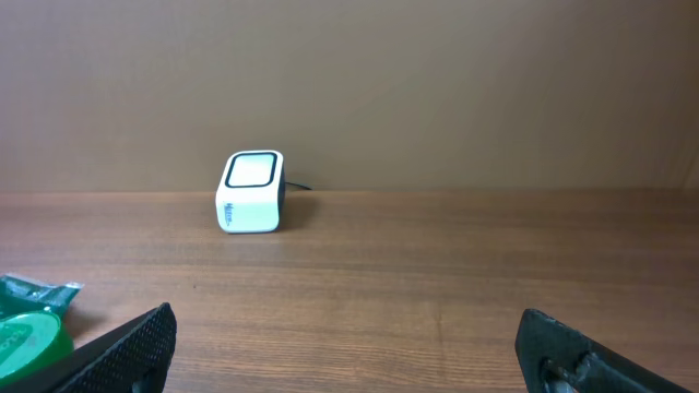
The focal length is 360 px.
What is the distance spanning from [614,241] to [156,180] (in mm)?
751

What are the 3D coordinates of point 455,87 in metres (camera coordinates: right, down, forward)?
(0.173, -0.170, 0.559)

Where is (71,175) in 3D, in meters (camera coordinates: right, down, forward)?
(-0.536, -0.039, 0.685)

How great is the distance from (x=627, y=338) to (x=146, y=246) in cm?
57.2

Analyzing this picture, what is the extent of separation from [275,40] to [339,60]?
10.3cm

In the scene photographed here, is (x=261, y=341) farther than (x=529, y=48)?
No

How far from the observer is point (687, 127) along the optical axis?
0.555 meters

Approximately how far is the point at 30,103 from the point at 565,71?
903mm

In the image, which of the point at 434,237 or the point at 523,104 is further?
the point at 523,104

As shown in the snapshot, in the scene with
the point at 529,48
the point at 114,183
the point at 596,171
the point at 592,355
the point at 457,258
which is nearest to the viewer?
the point at 592,355

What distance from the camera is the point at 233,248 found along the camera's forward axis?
0.488 m

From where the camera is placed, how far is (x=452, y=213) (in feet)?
1.807

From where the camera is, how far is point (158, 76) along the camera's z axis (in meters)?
0.588

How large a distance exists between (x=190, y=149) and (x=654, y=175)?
80.7cm

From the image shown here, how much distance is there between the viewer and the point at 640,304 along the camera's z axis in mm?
359

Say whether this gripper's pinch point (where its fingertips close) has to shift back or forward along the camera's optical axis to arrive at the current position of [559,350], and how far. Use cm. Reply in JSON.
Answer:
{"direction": "back", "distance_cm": 1.9}

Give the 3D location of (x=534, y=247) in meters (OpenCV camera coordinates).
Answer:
(0.245, 0.068, 0.458)

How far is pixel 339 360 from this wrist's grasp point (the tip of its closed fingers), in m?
0.243

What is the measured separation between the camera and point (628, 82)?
53.3cm

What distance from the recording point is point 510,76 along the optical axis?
0.545m

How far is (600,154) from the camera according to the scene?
58.5 cm

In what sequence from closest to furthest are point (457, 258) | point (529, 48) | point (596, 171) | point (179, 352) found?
point (179, 352) → point (457, 258) → point (529, 48) → point (596, 171)

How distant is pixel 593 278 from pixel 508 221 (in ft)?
0.470

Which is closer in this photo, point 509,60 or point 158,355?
point 158,355

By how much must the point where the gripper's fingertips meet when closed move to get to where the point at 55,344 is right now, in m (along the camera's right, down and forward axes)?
(-0.197, 0.066, 0.143)

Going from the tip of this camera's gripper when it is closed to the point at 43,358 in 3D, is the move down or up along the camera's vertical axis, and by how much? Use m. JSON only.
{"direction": "down", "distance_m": 0.071}

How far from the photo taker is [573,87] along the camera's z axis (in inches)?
21.41
